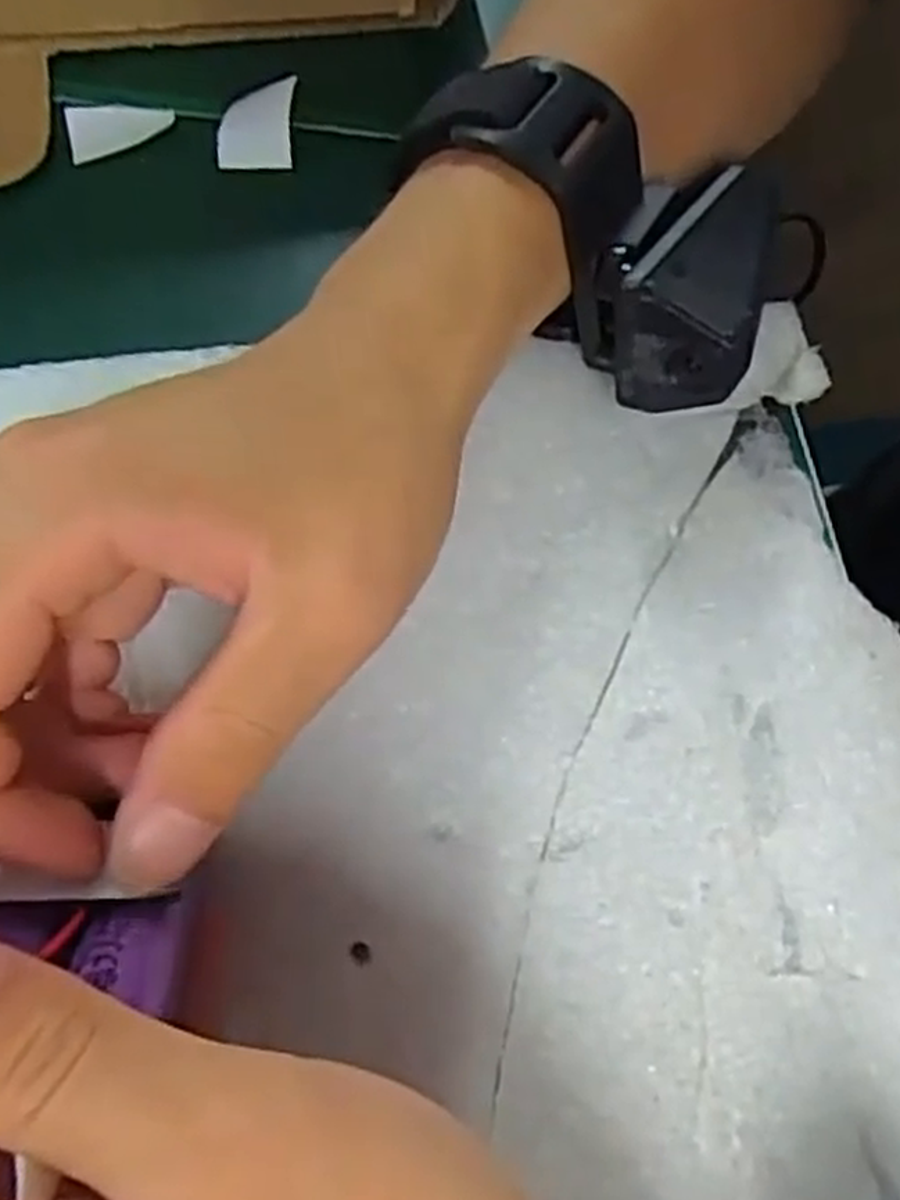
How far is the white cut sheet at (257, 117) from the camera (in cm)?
30.1
